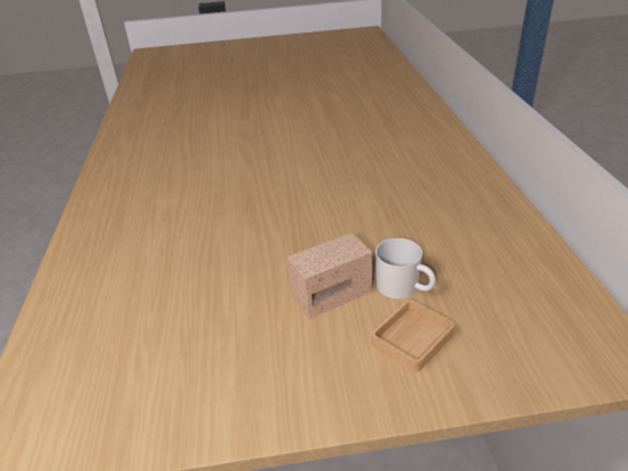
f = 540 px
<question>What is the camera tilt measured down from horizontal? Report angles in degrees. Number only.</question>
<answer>36</answer>
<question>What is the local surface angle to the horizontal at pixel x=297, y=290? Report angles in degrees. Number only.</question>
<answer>90</answer>
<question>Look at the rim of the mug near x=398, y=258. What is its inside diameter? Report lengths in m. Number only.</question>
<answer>0.075</answer>
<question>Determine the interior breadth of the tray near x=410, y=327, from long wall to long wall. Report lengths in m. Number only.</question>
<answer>0.081</answer>
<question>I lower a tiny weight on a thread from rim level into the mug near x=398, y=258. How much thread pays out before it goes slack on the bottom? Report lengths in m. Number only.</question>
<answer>0.072</answer>
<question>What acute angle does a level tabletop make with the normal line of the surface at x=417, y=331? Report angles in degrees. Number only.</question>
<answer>90</answer>
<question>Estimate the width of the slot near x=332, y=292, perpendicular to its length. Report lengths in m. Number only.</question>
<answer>0.030</answer>
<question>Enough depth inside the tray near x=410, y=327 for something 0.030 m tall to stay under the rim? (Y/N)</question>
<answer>N.</answer>
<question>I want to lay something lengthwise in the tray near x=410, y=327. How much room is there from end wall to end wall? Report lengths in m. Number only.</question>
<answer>0.098</answer>
